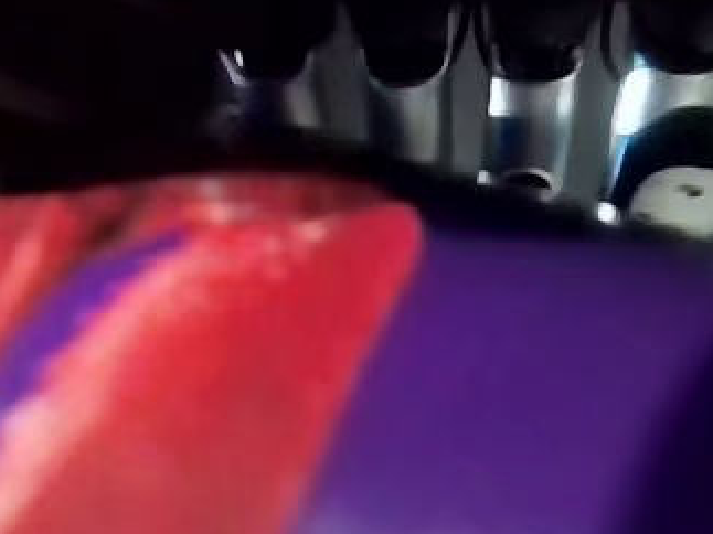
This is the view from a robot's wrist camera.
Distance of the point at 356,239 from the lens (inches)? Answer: 2.6
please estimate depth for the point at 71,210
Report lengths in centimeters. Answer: 7.1
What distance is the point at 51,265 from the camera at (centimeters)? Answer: 6.8
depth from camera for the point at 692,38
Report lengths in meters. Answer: 0.075
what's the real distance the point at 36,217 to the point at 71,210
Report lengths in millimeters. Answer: 4
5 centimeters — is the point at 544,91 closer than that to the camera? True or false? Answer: False
